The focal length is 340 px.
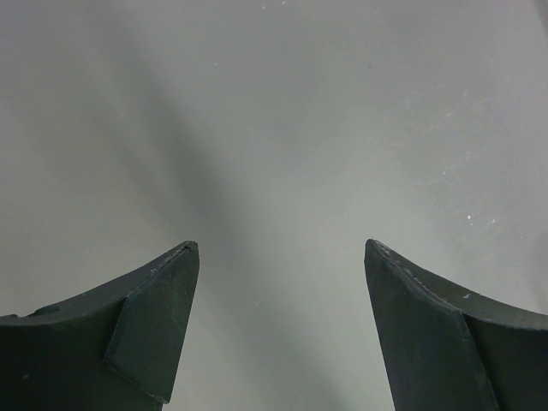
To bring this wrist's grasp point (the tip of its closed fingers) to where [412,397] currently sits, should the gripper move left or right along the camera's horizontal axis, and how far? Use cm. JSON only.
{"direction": "right", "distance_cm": 3.7}

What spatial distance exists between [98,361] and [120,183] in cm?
23.2

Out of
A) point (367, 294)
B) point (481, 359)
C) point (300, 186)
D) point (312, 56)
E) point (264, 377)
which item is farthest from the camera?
point (264, 377)

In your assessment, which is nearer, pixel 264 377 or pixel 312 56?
pixel 312 56

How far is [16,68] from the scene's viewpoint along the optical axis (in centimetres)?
25.3

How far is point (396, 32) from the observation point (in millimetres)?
243

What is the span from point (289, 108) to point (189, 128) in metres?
0.08

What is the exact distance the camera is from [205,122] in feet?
0.86

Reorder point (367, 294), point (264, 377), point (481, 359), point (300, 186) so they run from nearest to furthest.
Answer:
point (481, 359), point (300, 186), point (367, 294), point (264, 377)

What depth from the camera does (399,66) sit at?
0.25m

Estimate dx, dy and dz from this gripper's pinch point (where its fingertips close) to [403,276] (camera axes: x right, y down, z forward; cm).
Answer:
(3.7, 0.2, -4.9)

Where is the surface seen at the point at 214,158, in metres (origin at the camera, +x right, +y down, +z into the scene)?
(-0.051, -0.038, 0.269)

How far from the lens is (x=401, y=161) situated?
268mm

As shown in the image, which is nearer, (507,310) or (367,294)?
(507,310)

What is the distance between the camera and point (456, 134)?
0.26m

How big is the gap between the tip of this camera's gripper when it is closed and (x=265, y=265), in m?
0.15

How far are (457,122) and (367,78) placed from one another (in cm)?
7.9

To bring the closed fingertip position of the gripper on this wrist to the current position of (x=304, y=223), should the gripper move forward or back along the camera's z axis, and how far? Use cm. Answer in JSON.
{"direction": "forward", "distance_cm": 13.3}

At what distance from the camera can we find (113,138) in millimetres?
266

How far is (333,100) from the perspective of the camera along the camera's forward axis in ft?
0.84

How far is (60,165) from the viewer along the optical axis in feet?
0.89

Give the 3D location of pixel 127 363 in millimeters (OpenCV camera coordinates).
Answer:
(-37, 39, 82)

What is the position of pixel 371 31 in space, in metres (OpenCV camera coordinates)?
(0.068, -0.128, 0.243)

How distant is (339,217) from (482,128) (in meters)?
0.13

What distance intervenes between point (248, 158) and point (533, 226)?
9.70 inches

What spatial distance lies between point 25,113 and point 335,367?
34.8cm
